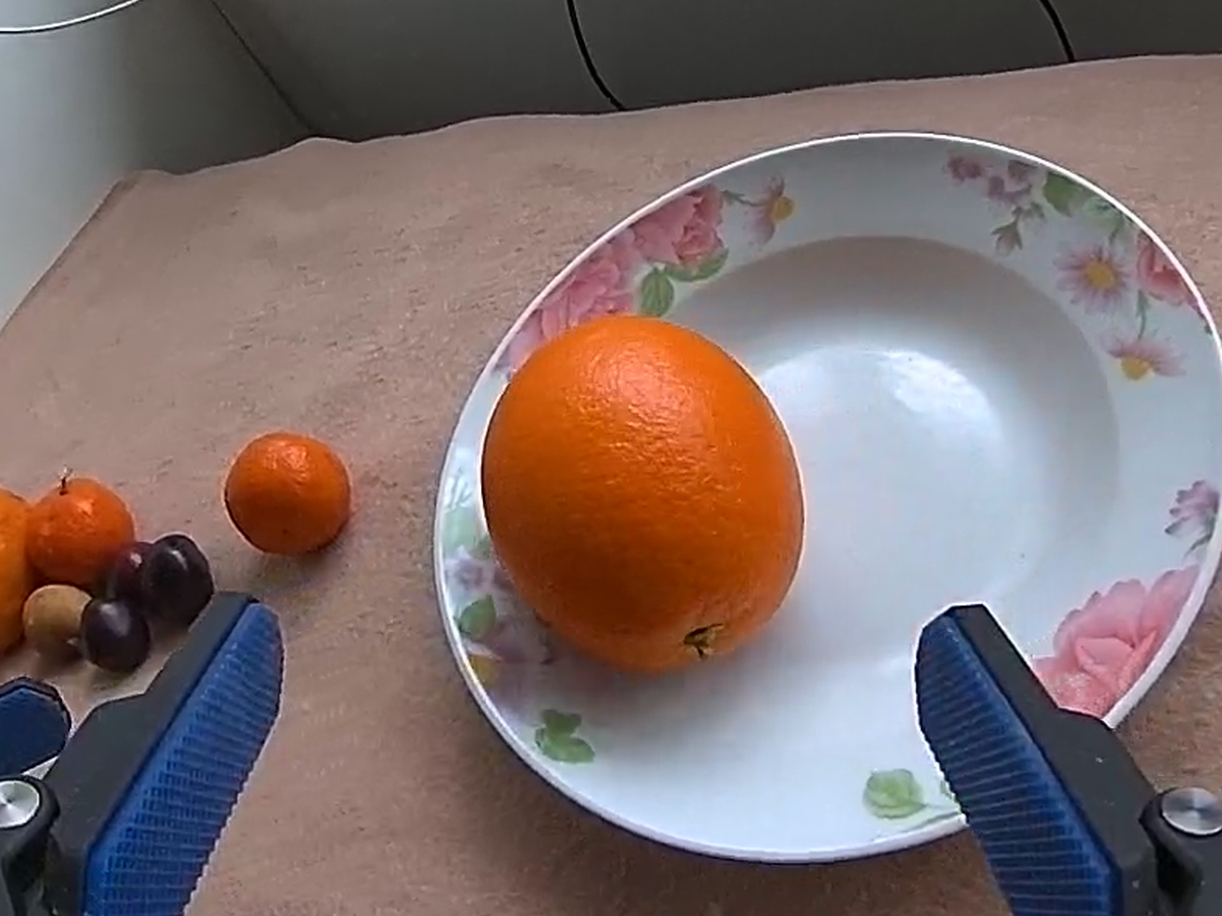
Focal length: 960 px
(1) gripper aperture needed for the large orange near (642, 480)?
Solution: Just about 6.0 centimetres.
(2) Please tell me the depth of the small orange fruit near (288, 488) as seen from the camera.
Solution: Estimated at 25.9 centimetres.
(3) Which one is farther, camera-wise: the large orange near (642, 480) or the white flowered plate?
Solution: The white flowered plate is deeper.
